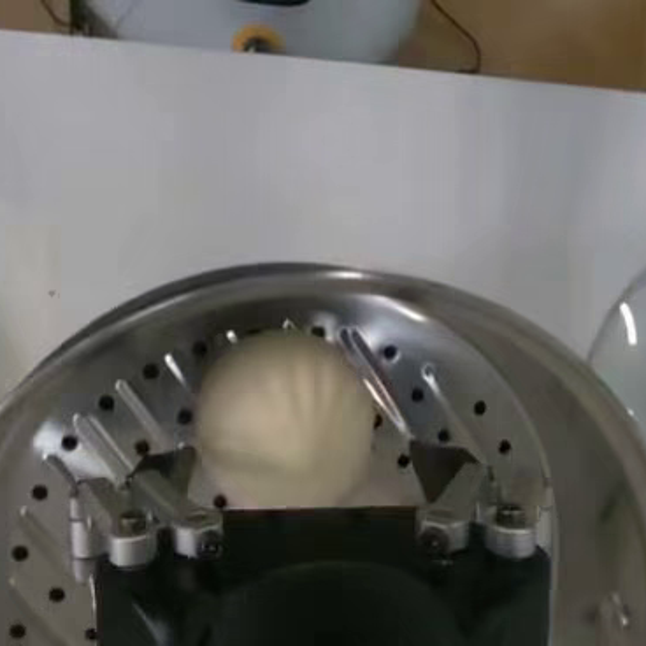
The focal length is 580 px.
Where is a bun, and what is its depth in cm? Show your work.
Position in the image: (283, 422)
Edge pixels: (195, 419), (374, 419)
Size in pixels = 374 − 195 = 179 px
Real size ≈ 7.2 cm
Depth = focal length × real size ÷ size in pixels = 580 × 7.2 ÷ 179 = 23.3 cm
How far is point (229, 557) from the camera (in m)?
0.13
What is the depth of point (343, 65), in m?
0.39
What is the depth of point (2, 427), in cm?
17.3
